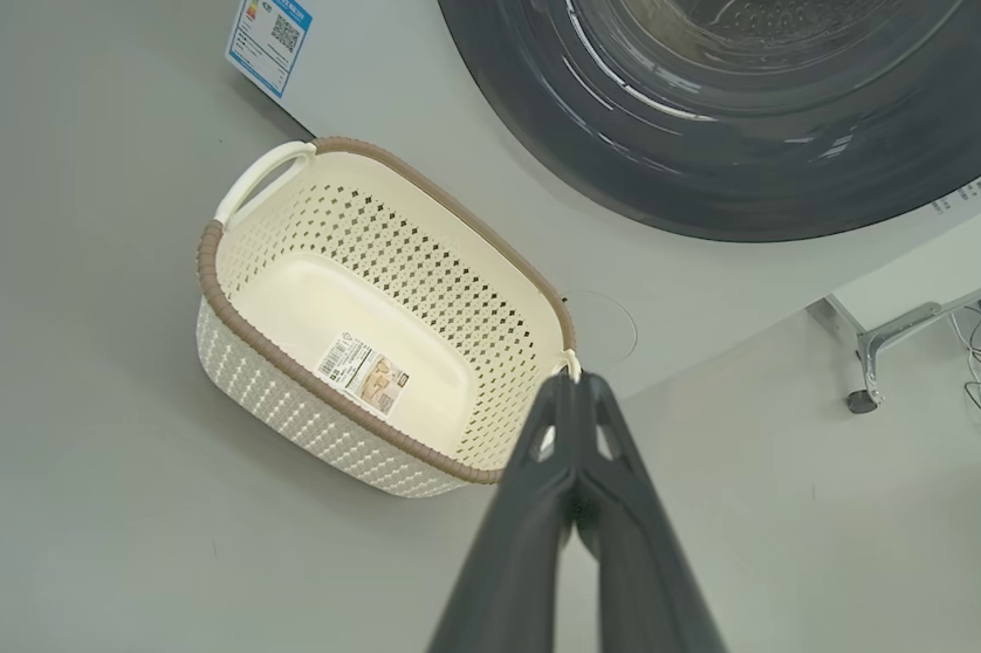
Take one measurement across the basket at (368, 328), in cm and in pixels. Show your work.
Actual size: about 24.4 cm
Endpoints: (290, 439), (456, 204)
Apparent size = sqrt((456 - 290)^2 + (439 - 204)^2) = 288 px
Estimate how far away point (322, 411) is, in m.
0.390
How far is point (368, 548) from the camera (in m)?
0.481
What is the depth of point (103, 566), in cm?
37.0
